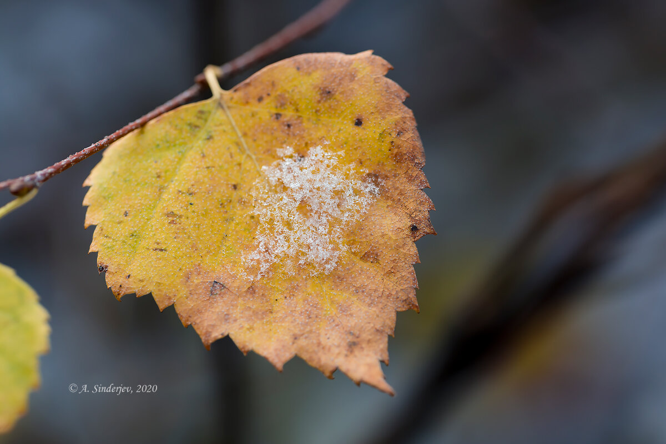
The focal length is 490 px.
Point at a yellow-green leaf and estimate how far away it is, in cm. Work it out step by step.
Position in the image: (273, 213)
Opposite edges: (86, 222), (430, 206)
Apparent span = sqrt((430 - 86)^2 + (222 - 206)^2) = 344 px
Actual span ≈ 3.5 cm
Distance = focal length * actual span / apparent span = 490 * 3.5 / 344 = 5.0 cm
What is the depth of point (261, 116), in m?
0.05
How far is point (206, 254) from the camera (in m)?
0.05
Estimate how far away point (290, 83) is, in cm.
5.3
